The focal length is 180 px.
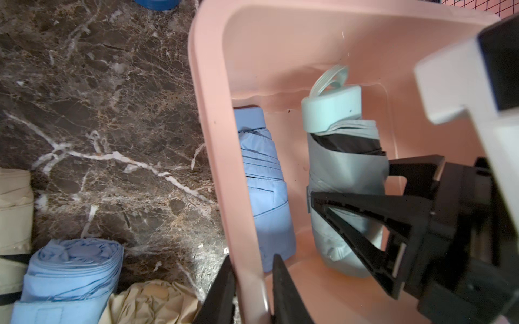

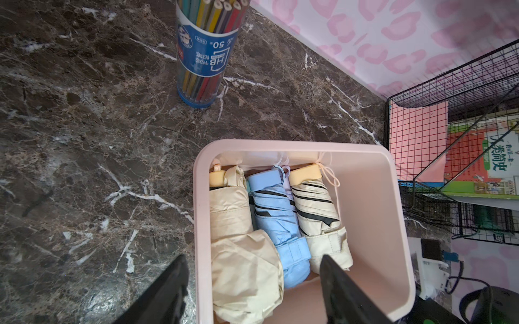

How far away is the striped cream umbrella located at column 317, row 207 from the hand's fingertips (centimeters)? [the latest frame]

21.3

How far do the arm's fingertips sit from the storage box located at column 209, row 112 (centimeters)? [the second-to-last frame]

7.5

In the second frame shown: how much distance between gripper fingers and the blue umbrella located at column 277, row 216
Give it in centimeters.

17.0

